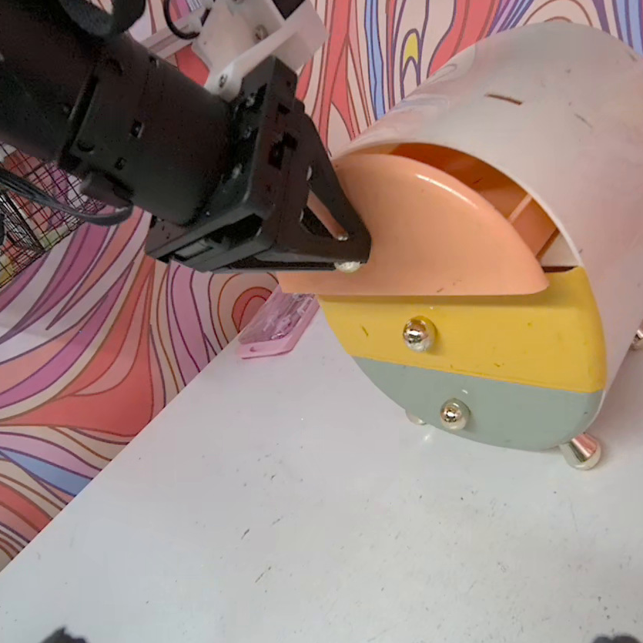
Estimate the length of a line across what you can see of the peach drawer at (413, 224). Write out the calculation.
Real size ≈ 7.6 cm
Edge pixels: (413, 160), (414, 296)
Size in pixels = sqrt((414 - 413)^2 + (296 - 160)^2) = 136 px
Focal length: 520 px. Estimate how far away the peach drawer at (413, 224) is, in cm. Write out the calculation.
Depth = focal length * real size / size in pixels = 520 * 7.6 / 136 = 29.1 cm
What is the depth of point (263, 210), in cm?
22.4
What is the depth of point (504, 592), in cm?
35.2
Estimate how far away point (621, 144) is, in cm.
29.8
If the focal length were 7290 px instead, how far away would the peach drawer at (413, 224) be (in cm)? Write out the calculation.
Depth = focal length * real size / size in pixels = 7290 * 7.6 / 136 = 407.4 cm
